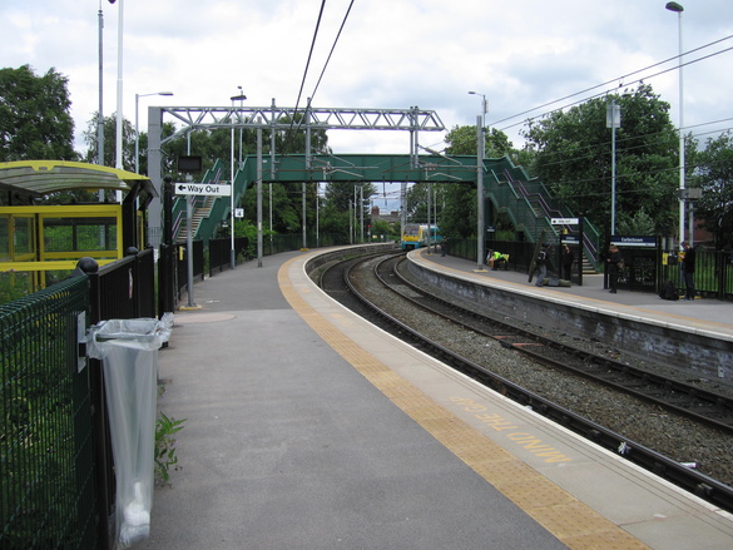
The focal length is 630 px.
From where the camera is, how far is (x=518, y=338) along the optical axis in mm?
14823

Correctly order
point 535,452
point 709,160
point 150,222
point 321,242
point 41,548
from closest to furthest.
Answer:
point 41,548
point 535,452
point 150,222
point 709,160
point 321,242

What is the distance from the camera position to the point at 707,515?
4.32 meters

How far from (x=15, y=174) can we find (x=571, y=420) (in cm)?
726

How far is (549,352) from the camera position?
13285mm

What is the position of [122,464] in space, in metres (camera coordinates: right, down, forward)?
(-1.31, 1.01, 3.41)

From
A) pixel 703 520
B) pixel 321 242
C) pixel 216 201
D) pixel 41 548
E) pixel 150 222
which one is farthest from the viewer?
pixel 321 242

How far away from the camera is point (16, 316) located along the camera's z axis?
2.22m

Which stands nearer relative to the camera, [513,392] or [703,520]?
[703,520]

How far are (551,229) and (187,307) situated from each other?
737 inches

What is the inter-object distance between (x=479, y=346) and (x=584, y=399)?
177 inches

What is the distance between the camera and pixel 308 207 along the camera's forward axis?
224ft

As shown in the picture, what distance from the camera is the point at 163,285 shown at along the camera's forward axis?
9734 mm

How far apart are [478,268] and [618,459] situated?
83.6 feet

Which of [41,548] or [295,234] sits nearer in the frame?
[41,548]

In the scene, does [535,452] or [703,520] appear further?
[535,452]

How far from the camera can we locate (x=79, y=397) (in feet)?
9.89

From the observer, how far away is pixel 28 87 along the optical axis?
44984 mm

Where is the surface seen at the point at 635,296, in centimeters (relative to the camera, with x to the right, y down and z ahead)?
(803, 63, 1880)

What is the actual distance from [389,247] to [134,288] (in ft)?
231

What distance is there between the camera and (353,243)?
76407mm

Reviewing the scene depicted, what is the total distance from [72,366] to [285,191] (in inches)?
2243

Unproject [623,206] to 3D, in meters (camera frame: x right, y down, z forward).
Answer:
(14.22, -3.82, 34.87)
